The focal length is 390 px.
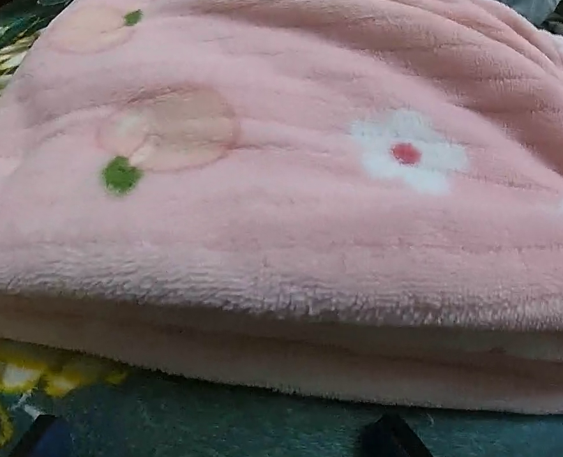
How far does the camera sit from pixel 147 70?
123mm

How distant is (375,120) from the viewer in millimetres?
118

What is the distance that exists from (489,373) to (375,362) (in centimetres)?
3.6

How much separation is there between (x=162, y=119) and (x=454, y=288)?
0.302 feet

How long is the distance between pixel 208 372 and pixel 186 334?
0.043ft

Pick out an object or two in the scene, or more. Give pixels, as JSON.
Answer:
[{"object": "pink fleece garment", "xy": [300, 178]}]

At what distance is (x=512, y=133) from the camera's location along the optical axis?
0.416 ft

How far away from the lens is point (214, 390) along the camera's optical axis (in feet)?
0.331

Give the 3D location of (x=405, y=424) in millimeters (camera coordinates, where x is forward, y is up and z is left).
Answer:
(89, -48, -34)

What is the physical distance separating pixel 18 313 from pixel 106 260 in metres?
0.041

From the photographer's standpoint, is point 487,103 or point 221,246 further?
point 487,103

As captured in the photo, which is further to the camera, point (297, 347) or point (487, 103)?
point (487, 103)

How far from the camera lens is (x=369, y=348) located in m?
0.093

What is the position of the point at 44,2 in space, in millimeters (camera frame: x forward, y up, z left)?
(384, 315, 281)

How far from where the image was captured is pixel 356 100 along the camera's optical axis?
0.122 m

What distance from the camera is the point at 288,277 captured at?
0.082m

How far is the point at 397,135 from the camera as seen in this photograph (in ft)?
0.380
